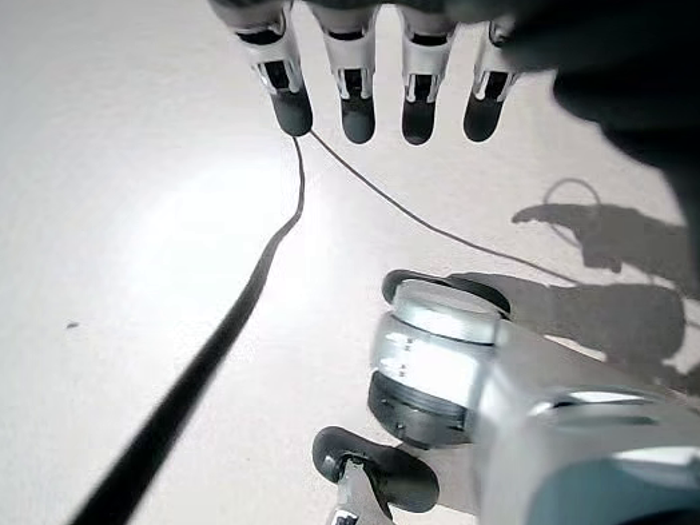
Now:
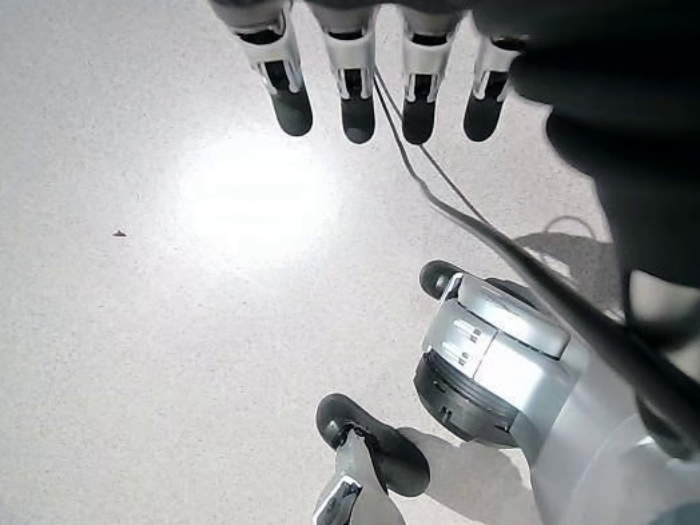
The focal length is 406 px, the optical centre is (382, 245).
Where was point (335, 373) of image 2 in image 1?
[324, 407]
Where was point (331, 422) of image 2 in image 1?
[327, 457]
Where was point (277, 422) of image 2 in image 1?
[275, 473]
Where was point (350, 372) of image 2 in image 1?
[337, 403]
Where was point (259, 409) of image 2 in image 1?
[254, 464]
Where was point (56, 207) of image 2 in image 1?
[2, 312]
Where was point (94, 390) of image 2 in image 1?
[81, 489]
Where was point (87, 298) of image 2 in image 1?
[53, 396]
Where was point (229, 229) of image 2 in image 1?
[182, 291]
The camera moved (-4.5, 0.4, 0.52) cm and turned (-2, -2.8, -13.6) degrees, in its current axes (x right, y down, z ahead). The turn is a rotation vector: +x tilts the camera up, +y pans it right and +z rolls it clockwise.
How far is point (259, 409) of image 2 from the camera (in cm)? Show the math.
Match in image 1: (254, 464)
Lens distortion: small
Corrected for the turn = (254, 464) rotated by (2, 2.8, 13.6) degrees = (233, 410)
Parallax in x = 233 − 259 = -26 px
Pixels from centre = 233 − 382 = -149 px
Depth = (focal length × move right − pixels from centre × move ahead) ÷ parallax = (406 × (-4.5) − (-149) × 0.52) ÷ (-26) = (-1827 − (-77.48)) ÷ (-26) = -1749.52 ÷ (-26) = 67.3 cm
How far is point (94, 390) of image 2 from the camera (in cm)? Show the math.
Match in image 1: (81, 489)
Lens distortion: small
Corrected for the turn = (81, 489) rotated by (2, 2.8, 13.6) degrees = (71, 391)
Parallax in x = 71 − 94 = -23 px
Pixels from centre = 71 − 382 = -311 px
Depth = (focal length × move right − pixels from centre × move ahead) ÷ parallax = (406 × (-4.5) − (-311) × 0.52) ÷ (-23) = (-1827 − (-161.72)) ÷ (-23) = -1665.28 ÷ (-23) = 72.4 cm
